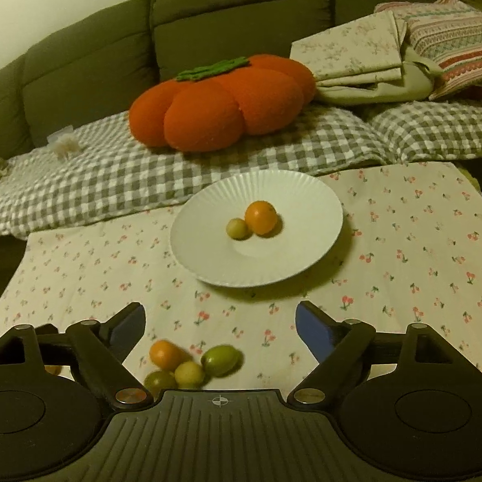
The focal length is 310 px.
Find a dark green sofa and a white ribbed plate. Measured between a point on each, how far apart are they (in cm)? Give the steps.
Dark green sofa: pixel (221, 13), depth ≈ 75.7 cm
White ribbed plate: pixel (302, 205), depth ≈ 38.2 cm
Offset in the image plane ≈ 64.6 cm
Depth offset = 75.7 − 38.2 = 37.5 cm
Straight-line distance = √(offset in the image plane² + depth offset²) = √(64.6² + 37.5²) = 74.7 cm
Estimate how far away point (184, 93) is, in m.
0.46
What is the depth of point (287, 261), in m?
0.32
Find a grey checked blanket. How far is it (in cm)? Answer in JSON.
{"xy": [98, 180], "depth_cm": 52.0}
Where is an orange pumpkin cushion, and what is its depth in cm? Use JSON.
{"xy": [221, 109], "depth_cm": 43.0}
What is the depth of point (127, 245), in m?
0.45
